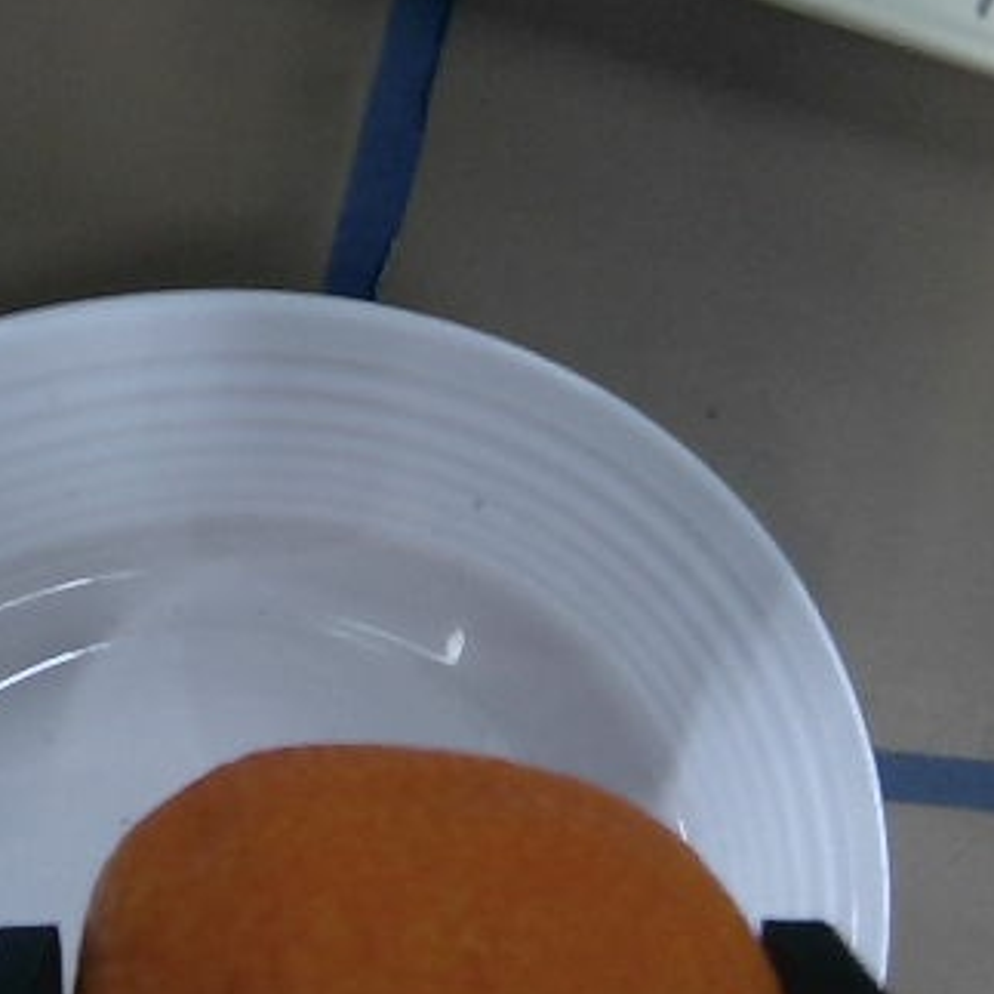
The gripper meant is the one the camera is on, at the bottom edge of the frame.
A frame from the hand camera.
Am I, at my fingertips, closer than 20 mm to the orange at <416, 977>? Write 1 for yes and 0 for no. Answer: 0
